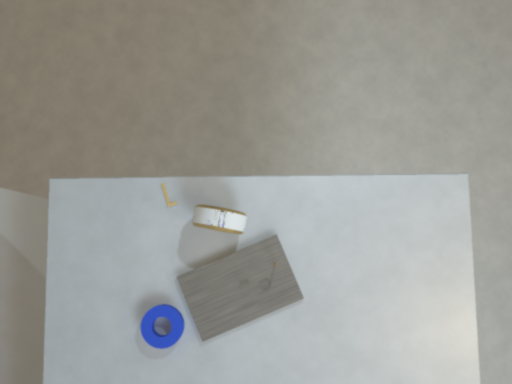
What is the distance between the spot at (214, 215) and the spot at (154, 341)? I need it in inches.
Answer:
9.2 inches.
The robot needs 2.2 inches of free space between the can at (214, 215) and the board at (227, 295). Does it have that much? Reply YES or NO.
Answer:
NO.
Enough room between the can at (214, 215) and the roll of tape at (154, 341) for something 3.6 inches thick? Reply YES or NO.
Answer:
YES.
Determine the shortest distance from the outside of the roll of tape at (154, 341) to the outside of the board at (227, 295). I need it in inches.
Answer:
0.6 inches.
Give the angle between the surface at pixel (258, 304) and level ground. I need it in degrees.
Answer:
0°.
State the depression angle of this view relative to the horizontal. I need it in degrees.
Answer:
84°.
